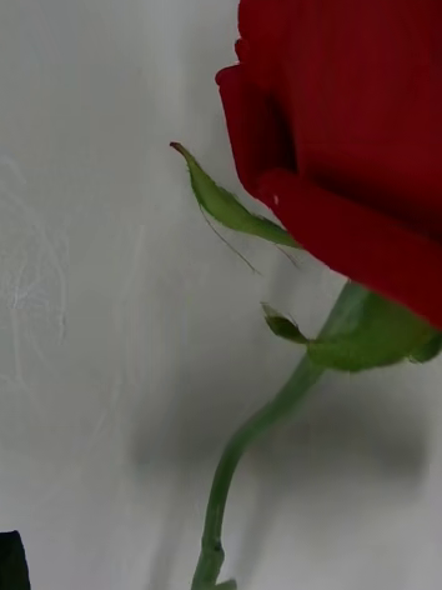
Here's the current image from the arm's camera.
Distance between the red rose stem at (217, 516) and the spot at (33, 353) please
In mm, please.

About 67 mm apart.

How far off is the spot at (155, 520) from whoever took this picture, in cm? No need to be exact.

14 cm, roughly.

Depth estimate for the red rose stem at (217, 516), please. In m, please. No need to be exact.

Roughly 0.13 m.

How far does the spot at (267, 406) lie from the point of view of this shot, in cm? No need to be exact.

Around 12 cm.

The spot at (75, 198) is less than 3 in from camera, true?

No.

